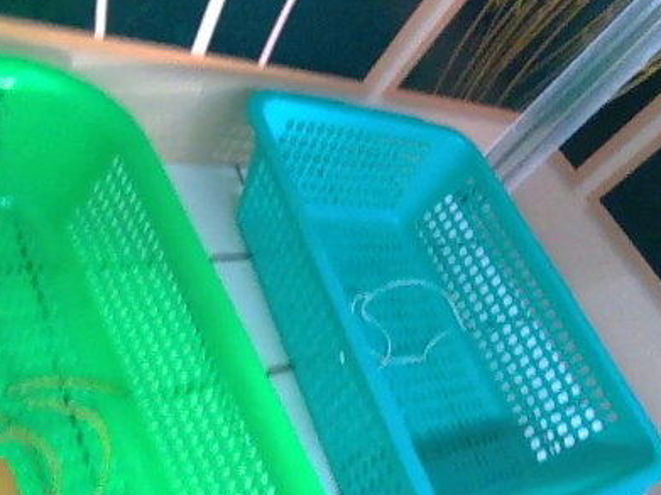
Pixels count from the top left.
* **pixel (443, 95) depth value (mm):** 652
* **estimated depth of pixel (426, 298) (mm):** 621
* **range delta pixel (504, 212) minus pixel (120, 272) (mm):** 204
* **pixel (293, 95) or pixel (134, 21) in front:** pixel (134, 21)
